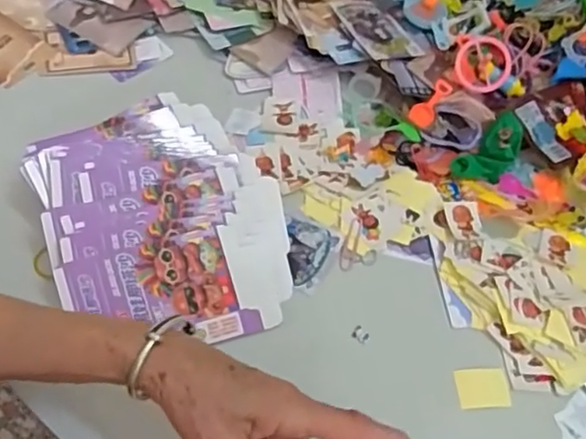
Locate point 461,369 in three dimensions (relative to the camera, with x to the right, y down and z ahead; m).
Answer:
(0.128, 0.115, 0.455)

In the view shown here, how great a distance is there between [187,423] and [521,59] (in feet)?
1.569

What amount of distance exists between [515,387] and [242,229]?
240 mm

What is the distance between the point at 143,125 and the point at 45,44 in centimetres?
17.9

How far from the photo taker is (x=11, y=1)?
606mm

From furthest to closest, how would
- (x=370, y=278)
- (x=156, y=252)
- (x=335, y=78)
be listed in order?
(x=335, y=78)
(x=370, y=278)
(x=156, y=252)

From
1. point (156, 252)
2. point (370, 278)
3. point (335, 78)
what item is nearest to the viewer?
point (156, 252)

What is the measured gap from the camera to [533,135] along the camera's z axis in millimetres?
573

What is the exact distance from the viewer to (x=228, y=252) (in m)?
0.460

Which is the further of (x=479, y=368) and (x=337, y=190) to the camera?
(x=337, y=190)

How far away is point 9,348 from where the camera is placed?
318 mm

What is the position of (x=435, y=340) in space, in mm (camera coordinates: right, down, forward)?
(110, 95, 466)

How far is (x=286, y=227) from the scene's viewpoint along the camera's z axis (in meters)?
0.506

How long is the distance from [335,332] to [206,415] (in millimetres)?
175

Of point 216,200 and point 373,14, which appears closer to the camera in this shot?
point 216,200

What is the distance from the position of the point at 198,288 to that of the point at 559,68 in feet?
1.335

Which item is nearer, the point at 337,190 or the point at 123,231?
the point at 123,231

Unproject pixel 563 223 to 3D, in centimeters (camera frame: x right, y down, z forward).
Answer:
(22.9, 0.5, 52.4)

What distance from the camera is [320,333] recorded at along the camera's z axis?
0.458m

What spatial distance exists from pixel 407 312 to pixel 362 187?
117 millimetres

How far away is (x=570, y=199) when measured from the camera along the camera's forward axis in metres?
0.552

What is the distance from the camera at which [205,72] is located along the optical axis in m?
0.597

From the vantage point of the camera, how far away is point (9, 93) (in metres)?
0.560
